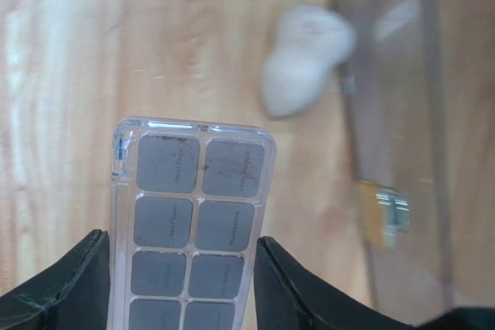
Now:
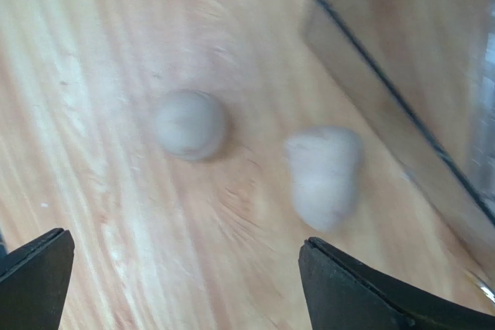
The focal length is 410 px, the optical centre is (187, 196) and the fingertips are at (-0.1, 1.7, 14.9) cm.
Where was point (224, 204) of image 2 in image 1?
[168, 46]
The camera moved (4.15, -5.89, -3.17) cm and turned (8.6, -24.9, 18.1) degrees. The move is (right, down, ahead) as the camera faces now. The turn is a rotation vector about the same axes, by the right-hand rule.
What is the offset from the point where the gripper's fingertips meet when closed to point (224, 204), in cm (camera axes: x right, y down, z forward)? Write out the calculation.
In image 1: (168, 46)
Lens distortion: small
With the camera's turn undone = (168, 46) rotated by (-8.6, 24.9, -18.1) degrees = (310, 91)
Disparity in y = 91 - 204 = -113 px
Pixels from centre = 91 - 196 = -105 px
Depth = (focal length * move down - pixels from centre * move ahead) / disparity = (410 * (-5.89) - (-105) * (-3.17)) / (-113) = (-2414.9 - 332.85) / (-113) = -2747.75 / (-113) = 24.3 cm
Right of the camera = (x - centre x) * depth / focal length = (224 - 187) * 24.3 / 410 = 2.2 cm
Down from the camera = (y - centre y) * depth / focal length = (204 - 196) * 24.3 / 410 = 0.5 cm
Offset = (right, down, depth) - fingertips = (2.2, 0.5, 24.3) - (-0.1, 1.7, 14.9) = (2.3, -1.2, 9.4) cm
Between the fingers? no
